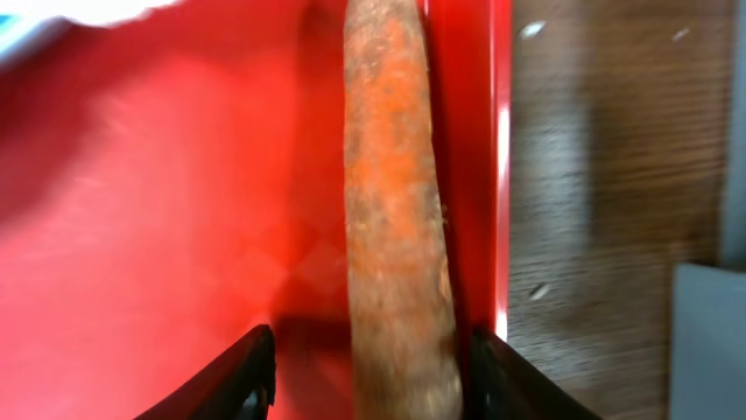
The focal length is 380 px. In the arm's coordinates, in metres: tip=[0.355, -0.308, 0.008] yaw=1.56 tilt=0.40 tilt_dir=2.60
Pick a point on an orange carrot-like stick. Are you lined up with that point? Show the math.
Orange carrot-like stick: at (408, 383)
Going straight down, the gripper lands at: (370, 345)
Gap right in the picture ≈ 0.005 m
Gap up in the picture ≈ -0.003 m
Picture right, in the arm's axes = (cos(yaw), sin(yaw)) = (cos(1.56), sin(1.56)) = (0.011, 1.000)
Picture up, in the arm's axes = (-sin(yaw), cos(yaw)) = (-1.000, 0.011)
Move = gap right * picture right + gap up * picture up = 0.005 * (0.011, 1.000) + (-0.003) * (-1.000, 0.011) = (0.003, 0.005) m
Goal = tip + move = (0.355, -0.308) + (0.003, 0.005) = (0.358, -0.303) m
Distance to move = sqrt(0.003^2 + 0.005^2) = 0.006 m
Lined up (within 0.02 m)? 0.006 < 0.02, so yes
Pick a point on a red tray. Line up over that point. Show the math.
Red tray: at (171, 222)
Going straight down, the gripper lands at: (370, 345)
Gap right in the picture ≈ -0.048 m
Gap up in the picture ≈ 0.029 m
Picture right, in the arm's axes = (cos(yaw), sin(yaw)) = (cos(1.56), sin(1.56)) = (0.011, 1.000)
Picture up, in the arm's axes = (-sin(yaw), cos(yaw)) = (-1.000, 0.011)
Move = gap right * picture right + gap up * picture up = -0.048 * (0.011, 1.000) + 0.029 * (-1.000, 0.011) = (-0.030, -0.048) m
Goal = tip + move = (0.355, -0.308) + (-0.030, -0.048) = (0.325, -0.356) m
Distance to move = sqrt((-0.030)^2 + (-0.048)^2) = 0.057 m
Lined up already (within 0.02 m)? 0.057 >= 0.02, so no
